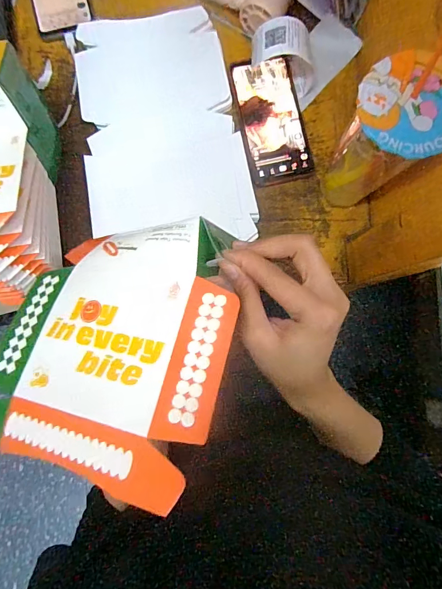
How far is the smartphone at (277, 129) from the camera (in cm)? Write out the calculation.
Edges: (257, 64), (285, 180)
True size across the line of sight ≈ 15.3 cm
Size in the image = √((285 - 257)² + (180 - 64)²) = 119 px
Focal length ≈ 370 px
Distance from the camera = focal length × true size / size in the image = 370 × 15.3 / 119 = 47.6 cm
